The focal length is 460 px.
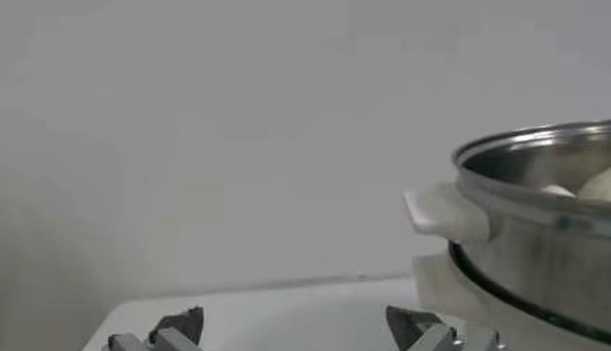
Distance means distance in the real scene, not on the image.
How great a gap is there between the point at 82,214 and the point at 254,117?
0.283 meters

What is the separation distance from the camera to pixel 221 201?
62.5 centimetres

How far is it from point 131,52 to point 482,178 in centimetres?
46.8

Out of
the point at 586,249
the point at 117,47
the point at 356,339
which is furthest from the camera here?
the point at 117,47

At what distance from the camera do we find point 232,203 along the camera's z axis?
62.5 centimetres

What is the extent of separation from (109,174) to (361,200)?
34.9 centimetres

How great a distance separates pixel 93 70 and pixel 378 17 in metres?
0.366

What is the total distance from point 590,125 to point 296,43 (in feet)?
1.081

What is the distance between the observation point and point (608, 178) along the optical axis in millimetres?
367

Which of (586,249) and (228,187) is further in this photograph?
(228,187)

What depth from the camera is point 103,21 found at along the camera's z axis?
0.567 metres

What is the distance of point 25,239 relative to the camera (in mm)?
630

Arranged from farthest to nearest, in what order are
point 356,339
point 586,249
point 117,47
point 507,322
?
1. point 117,47
2. point 356,339
3. point 507,322
4. point 586,249

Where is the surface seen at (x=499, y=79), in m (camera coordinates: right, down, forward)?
(0.240, -0.118, 0.597)

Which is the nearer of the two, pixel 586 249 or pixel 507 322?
pixel 586 249

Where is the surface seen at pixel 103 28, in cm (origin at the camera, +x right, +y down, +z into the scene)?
(-25.6, -18.5, 56.9)

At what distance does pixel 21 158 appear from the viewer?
1.981 feet

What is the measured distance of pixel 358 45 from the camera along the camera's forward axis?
1.911 ft

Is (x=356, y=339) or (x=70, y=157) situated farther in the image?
(x=70, y=157)

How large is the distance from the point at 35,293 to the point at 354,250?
483 millimetres

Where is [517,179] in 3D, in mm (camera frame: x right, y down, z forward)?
(182, 4, 408)

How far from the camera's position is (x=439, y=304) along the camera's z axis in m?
0.315

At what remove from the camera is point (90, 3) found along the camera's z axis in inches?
22.13
